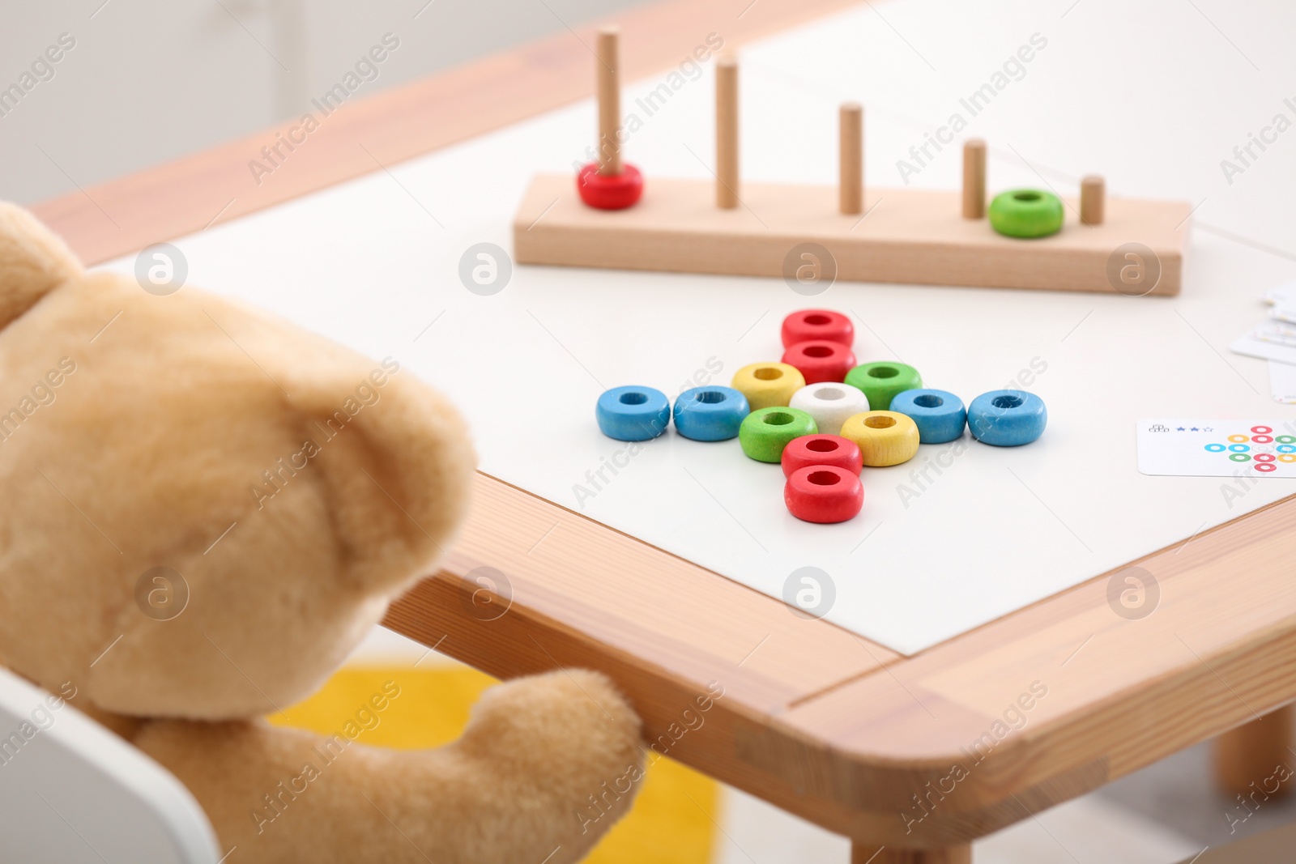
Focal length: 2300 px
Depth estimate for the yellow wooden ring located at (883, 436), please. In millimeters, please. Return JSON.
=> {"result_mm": 799}
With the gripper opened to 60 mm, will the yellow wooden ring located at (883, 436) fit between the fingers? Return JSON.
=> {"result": true}
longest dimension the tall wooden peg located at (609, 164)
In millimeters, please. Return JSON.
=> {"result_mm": 78}
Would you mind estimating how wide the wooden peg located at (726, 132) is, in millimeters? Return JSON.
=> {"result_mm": 9}
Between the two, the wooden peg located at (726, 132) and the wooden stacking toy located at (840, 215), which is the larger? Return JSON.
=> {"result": "wooden stacking toy"}
